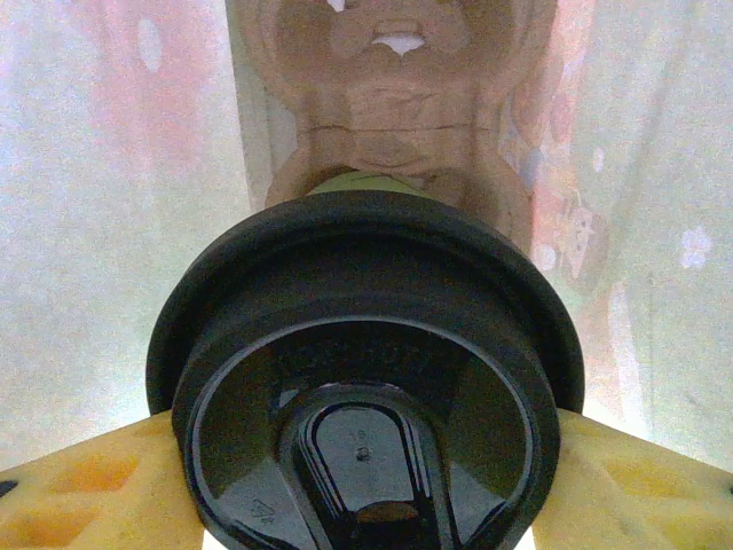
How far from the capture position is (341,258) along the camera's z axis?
0.085 metres

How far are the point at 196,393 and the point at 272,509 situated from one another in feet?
0.099

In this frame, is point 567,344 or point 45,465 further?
point 567,344

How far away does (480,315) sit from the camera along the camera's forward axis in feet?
0.259

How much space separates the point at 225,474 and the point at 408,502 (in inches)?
1.46

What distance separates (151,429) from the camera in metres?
0.081

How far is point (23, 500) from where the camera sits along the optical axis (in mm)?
61

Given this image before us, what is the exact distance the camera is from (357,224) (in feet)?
0.285

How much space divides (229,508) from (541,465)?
0.194 ft

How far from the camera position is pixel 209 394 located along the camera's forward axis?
7.9 centimetres

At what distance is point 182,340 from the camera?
9.5 cm

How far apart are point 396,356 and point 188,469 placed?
0.042 meters

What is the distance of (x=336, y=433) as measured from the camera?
0.290ft

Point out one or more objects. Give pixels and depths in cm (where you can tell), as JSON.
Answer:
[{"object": "black round lid", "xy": [367, 378], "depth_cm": 8.4}, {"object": "brown cardboard carrier", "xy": [388, 103]}]

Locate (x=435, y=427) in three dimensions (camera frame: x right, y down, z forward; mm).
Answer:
(14, 30, 87)

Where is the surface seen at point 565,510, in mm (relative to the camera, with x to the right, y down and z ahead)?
(35, 41, 78)
